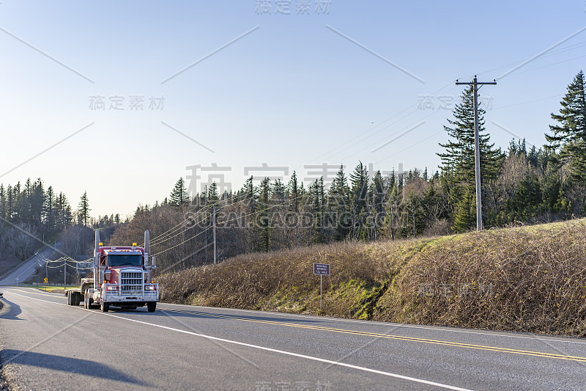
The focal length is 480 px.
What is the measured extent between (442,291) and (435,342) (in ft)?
24.2

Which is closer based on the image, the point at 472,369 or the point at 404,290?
the point at 472,369

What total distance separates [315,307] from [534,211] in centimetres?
5596

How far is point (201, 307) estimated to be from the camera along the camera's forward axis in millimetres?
31344

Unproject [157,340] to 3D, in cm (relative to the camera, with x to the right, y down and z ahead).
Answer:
(-353, 378, 1259)

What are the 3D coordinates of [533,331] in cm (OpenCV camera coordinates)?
(756, 428, 1516)

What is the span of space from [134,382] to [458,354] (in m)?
6.45

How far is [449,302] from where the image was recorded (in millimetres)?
18438

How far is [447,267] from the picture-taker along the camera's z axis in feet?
64.6

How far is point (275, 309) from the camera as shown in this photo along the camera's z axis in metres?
27.7

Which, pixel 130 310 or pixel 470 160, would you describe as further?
pixel 470 160

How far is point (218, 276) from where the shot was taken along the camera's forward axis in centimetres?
3591

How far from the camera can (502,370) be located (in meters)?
8.45

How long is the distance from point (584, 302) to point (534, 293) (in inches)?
66.9

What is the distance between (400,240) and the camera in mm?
30000

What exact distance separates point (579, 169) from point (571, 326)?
57402 millimetres

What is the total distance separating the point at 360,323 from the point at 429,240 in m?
10.7

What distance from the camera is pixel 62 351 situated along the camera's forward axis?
11.1 m

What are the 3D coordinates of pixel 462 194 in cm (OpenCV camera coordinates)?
(2626, -11, 7475)

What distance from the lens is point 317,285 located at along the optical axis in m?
27.7

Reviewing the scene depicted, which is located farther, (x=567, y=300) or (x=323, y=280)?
(x=323, y=280)

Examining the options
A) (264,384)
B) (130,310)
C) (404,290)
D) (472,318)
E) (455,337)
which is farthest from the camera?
(130,310)

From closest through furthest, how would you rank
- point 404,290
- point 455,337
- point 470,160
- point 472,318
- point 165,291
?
point 455,337
point 472,318
point 404,290
point 165,291
point 470,160
